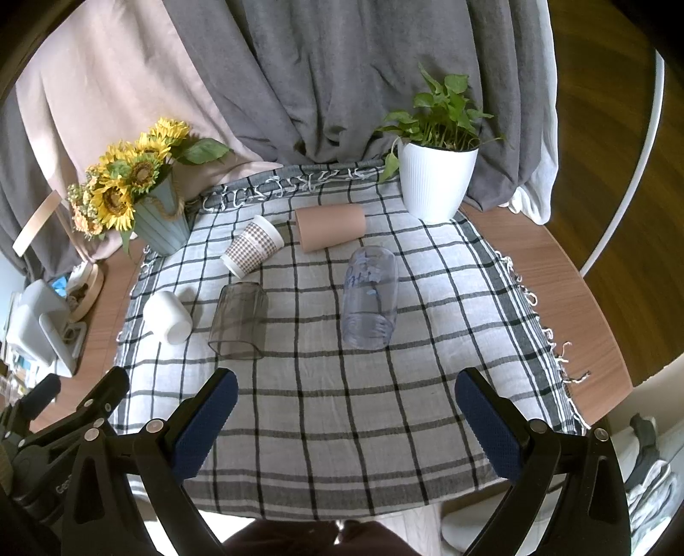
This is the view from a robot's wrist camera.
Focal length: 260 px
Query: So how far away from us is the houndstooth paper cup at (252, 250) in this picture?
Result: Approx. 388 millimeters
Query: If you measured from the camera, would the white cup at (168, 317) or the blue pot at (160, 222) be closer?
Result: The white cup
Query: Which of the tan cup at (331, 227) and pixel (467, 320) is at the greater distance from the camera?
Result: The tan cup at (331, 227)
